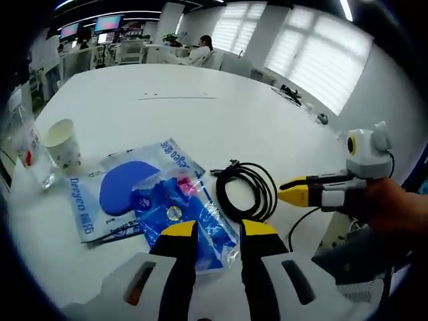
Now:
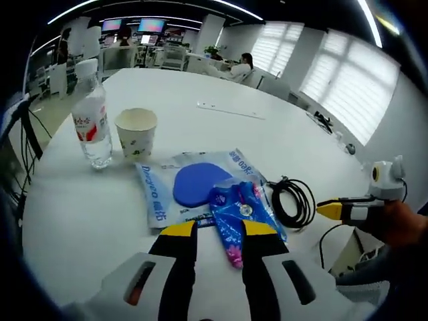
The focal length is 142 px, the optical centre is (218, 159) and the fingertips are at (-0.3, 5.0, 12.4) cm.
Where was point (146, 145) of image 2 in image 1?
[70, 156]
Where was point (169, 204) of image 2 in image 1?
[97, 214]
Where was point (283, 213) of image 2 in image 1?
[232, 208]
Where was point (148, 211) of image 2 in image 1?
[77, 225]
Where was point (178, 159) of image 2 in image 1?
[104, 163]
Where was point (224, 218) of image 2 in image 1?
[151, 224]
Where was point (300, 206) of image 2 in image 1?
[258, 194]
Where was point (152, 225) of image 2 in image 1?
[82, 239]
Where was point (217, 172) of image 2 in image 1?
[144, 169]
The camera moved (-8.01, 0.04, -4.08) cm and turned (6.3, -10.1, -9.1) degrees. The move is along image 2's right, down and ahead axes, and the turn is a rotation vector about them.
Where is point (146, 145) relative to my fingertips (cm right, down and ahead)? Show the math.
Match in image 1: (70, 156)
Lens distortion: too large to triangulate
Depth ≈ 19.7 cm
Right of the camera ≈ -11.1 cm
Down from the camera ≈ -2.1 cm
Offset = (right, down, depth) − fingertips = (-11.1, -2.1, 19.7) − (-0.3, 5.0, 12.4) = (-10.8, -7.1, 7.3) cm
Would closing now pinch that exact spot? no
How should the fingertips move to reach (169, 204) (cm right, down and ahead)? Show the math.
Match in image 1: (97, 214)
Lens distortion: too large to triangulate
Depth ≈ 18.7 cm
Right of the camera ≈ -7.1 cm
Down from the camera ≈ 6.4 cm
Offset = (right, down, depth) − fingertips = (-7.1, 6.4, 18.7) − (-0.3, 5.0, 12.4) = (-6.8, 1.4, 6.3) cm
Would closing now pinch that exact spot? no
